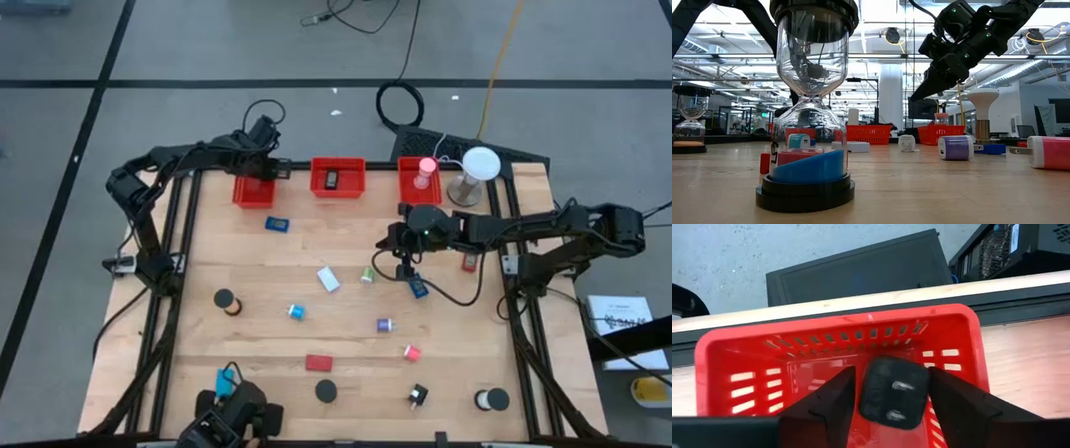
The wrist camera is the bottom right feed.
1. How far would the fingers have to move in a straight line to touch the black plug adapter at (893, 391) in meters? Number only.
0.020
